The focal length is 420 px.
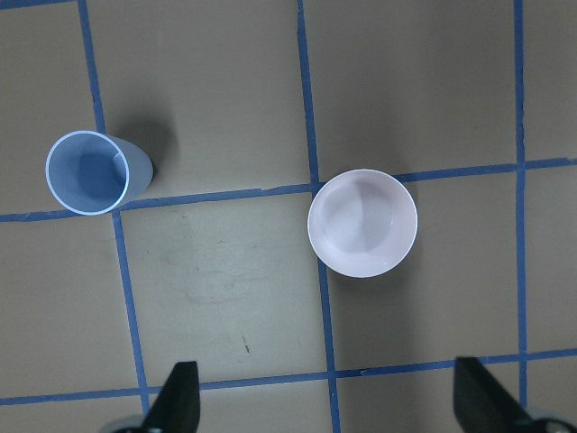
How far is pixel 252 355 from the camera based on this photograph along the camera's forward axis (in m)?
0.53

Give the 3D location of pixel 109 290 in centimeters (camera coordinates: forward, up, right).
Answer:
(51.6, -9.0, -22.4)

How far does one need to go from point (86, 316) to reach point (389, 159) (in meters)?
0.42

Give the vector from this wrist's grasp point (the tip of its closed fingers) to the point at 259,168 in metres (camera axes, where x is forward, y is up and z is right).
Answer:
(0.332, 0.116, -0.050)

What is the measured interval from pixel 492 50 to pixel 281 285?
364 millimetres

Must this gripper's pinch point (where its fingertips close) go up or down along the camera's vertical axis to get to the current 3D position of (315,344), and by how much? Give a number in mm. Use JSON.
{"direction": "down", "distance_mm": 101}

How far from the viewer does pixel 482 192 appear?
0.49 meters

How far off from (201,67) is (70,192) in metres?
0.20

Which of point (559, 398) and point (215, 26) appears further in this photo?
point (559, 398)

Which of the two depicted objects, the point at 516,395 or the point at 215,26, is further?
the point at 516,395

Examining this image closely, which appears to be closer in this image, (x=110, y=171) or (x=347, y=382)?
(x=110, y=171)

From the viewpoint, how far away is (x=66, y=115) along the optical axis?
485 mm

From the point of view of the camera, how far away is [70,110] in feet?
1.59

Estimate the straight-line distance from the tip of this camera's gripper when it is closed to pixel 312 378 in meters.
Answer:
0.40

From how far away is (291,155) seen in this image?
48.9cm

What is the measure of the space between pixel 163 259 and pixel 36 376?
23.0 centimetres

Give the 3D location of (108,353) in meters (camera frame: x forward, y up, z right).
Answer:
(0.529, -0.171, -0.231)

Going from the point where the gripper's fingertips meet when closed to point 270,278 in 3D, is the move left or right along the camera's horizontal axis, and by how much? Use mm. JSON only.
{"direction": "left", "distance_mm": 37}

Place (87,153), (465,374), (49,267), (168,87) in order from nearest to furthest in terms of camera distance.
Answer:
(465,374) → (87,153) → (168,87) → (49,267)

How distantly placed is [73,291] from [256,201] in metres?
0.25

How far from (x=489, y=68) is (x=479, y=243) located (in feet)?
0.66

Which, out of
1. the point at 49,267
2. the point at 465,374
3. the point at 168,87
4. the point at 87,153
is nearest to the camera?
the point at 465,374

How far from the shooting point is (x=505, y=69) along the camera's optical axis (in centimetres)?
47.2

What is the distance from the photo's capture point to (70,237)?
507 mm

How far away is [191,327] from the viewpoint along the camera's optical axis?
0.52 m

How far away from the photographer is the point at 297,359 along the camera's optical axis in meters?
0.53

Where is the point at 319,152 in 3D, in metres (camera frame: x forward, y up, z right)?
(0.489, 0.076, 0.034)
